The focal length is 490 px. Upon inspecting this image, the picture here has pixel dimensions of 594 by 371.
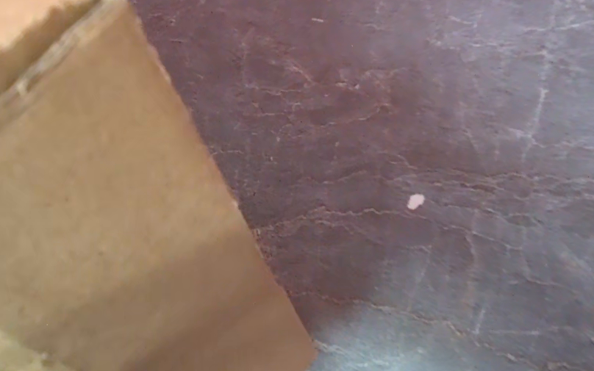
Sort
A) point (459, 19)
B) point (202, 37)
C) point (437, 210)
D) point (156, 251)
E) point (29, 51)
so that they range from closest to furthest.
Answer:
point (29, 51) → point (156, 251) → point (437, 210) → point (459, 19) → point (202, 37)

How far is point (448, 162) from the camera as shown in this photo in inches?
8.56

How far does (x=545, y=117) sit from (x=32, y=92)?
0.682 ft

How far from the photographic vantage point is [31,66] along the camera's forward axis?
0.058 metres

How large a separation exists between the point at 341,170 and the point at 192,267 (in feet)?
0.432

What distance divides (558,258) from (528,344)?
0.033 m

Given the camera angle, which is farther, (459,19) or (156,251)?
(459,19)

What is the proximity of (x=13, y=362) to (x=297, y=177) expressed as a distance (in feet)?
0.517

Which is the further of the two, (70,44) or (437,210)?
(437,210)

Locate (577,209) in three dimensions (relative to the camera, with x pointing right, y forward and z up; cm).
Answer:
(10.8, 20.4, -0.8)

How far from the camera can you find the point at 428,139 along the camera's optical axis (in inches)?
8.72

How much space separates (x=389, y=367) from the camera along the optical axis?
20.0cm

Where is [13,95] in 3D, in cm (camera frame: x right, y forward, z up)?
(-3.4, 5.7, 1.0)

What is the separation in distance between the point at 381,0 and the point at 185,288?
188 millimetres

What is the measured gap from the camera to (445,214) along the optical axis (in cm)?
21.2

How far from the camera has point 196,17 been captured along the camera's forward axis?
263mm

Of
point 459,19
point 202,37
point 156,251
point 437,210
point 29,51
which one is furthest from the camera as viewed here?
point 202,37

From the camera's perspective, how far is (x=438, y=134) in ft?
0.725

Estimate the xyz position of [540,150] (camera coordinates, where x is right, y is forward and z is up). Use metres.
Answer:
(0.099, 0.212, 0.014)

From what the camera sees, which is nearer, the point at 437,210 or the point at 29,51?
the point at 29,51

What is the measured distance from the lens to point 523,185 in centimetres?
20.9

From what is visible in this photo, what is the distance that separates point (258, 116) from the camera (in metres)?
0.239

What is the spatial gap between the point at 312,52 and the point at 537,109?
0.335ft
